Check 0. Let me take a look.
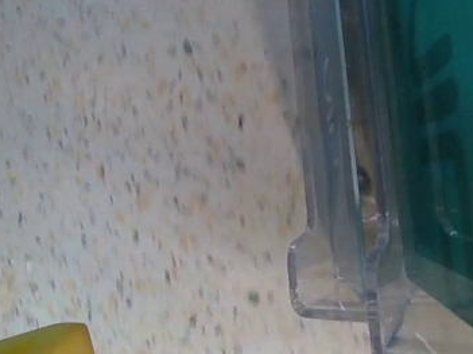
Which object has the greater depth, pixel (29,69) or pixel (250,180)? pixel (29,69)
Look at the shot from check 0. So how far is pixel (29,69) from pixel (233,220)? 0.105m
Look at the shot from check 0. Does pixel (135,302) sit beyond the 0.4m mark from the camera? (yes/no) no
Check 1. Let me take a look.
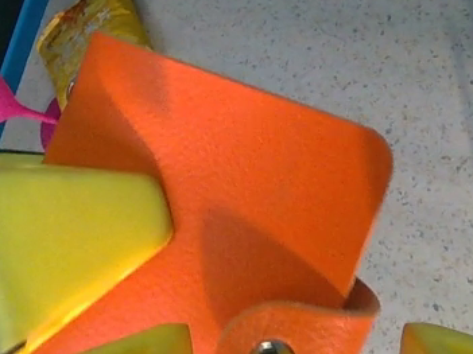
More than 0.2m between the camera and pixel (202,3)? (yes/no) yes
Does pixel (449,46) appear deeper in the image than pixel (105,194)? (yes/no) yes
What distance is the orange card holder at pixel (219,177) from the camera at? 0.109m
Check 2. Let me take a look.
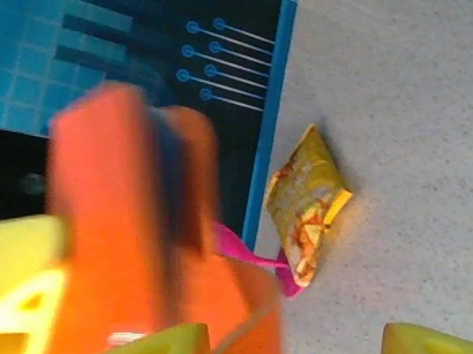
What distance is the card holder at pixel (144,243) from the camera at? 0.099m
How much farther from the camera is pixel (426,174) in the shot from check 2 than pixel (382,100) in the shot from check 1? 0.098m
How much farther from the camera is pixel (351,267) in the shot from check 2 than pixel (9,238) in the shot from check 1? 0.434m
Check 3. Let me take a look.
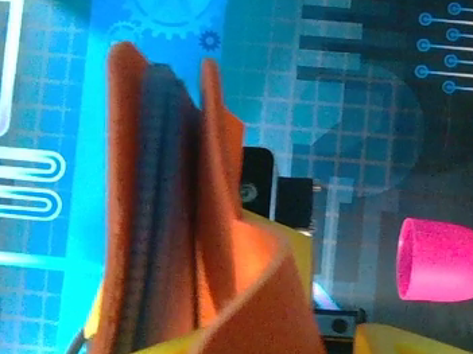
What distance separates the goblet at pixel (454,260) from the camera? 0.494m
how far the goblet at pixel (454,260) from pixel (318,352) 0.461m
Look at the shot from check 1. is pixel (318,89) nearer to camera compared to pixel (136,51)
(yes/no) no
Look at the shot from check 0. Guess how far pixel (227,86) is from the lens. 0.149m
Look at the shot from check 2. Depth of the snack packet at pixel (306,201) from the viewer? 0.576m
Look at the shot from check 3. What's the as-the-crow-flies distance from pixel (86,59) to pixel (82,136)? 0.108m
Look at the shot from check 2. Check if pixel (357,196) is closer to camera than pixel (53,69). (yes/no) yes
